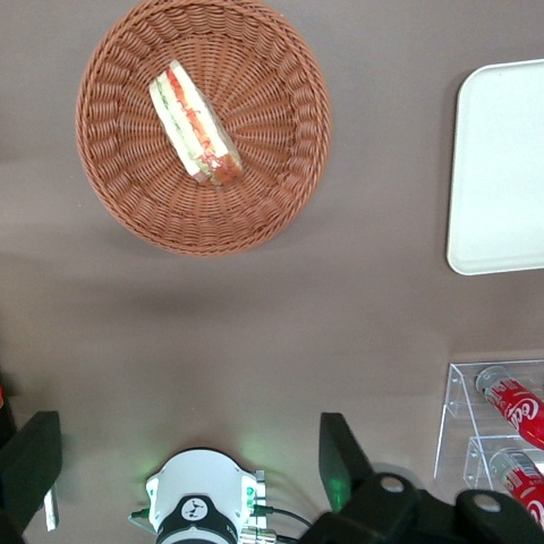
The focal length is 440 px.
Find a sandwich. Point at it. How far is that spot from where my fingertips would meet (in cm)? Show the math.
Where the fingertips would meet: at (193, 418), depth ≈ 16.3 cm
Sandwich: at (206, 152), depth ≈ 44.2 cm
Forward = object depth - fingertip depth = 44.2 - 16.3 = 27.9 cm
Right of the fingertips ≈ -0.8 cm
Down from the fingertips ≈ -17.9 cm
Total distance = √(forward² + right² + down²) = √(27.9² + (-0.8)² + (-17.9)²) = 33.2 cm
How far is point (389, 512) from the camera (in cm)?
9.4
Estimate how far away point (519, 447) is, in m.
0.712
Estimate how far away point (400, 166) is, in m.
0.567
